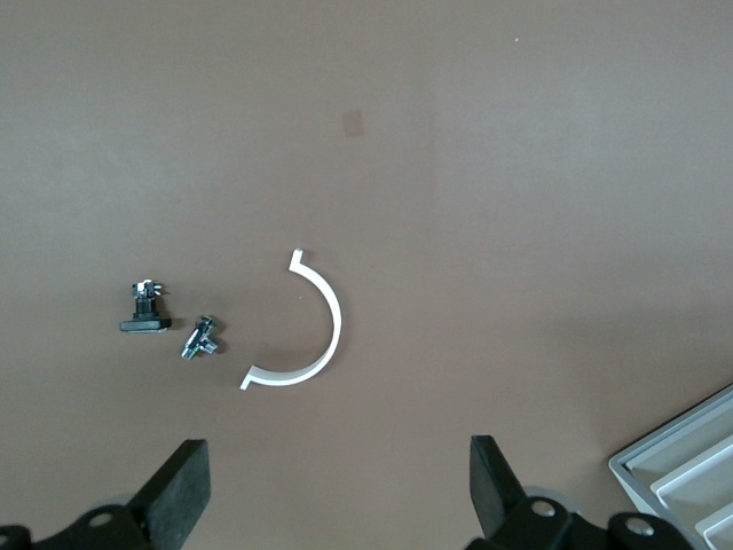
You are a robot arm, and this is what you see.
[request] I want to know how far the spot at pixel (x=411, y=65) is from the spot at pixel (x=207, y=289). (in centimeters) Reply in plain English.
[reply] The straight-line distance between the spot at pixel (x=411, y=65) and the spot at pixel (x=207, y=289) is 37.1 cm.
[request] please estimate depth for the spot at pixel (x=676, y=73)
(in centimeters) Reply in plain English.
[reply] The range from the camera to the spot at pixel (x=676, y=73) is 52.1 cm.
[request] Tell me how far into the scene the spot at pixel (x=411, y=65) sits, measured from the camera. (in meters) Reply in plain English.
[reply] The z-distance from the camera to the spot at pixel (x=411, y=65) is 0.520 m.
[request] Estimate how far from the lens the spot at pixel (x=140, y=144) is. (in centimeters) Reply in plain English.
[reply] The range from the camera to the spot at pixel (x=140, y=144) is 53.5 cm.
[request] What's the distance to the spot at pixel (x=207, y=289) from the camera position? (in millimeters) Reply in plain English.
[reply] In camera coordinates, the spot at pixel (x=207, y=289) has a depth of 567 mm.
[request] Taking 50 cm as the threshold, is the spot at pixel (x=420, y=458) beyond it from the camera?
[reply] Yep
